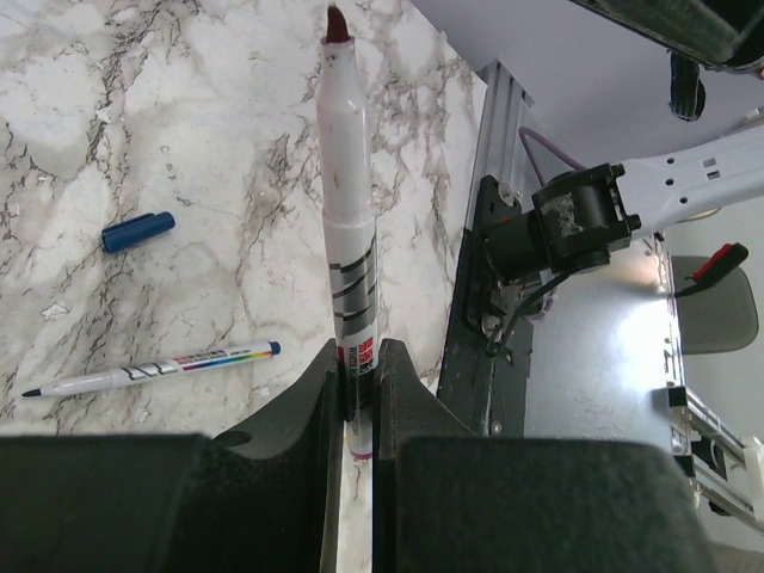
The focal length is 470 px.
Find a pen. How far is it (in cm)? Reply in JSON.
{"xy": [213, 358], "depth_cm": 27.2}
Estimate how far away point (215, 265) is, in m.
0.299
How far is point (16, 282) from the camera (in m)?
0.227
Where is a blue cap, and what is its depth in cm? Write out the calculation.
Position in the image: (125, 233)
Edges: (103, 243), (171, 215)
Size in the image = sqrt((171 - 103)^2 + (243 - 215)^2) = 74 px
Real size: about 4.1 cm
Depth = focal length * real size / size in the image = 470 * 4.1 / 74 = 26.0 cm
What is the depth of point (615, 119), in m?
0.679
